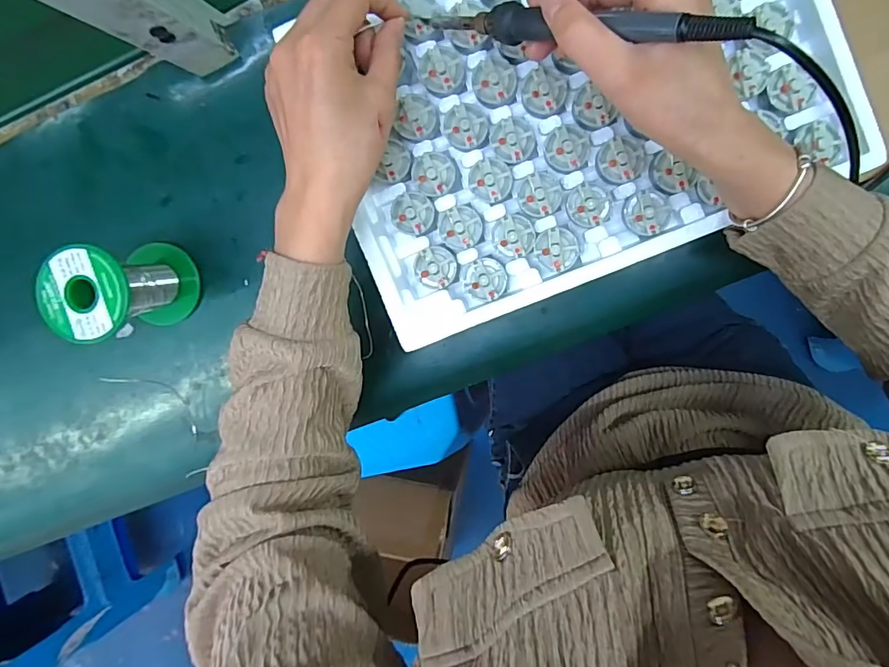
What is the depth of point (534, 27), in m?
0.258
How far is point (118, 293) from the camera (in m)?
0.339
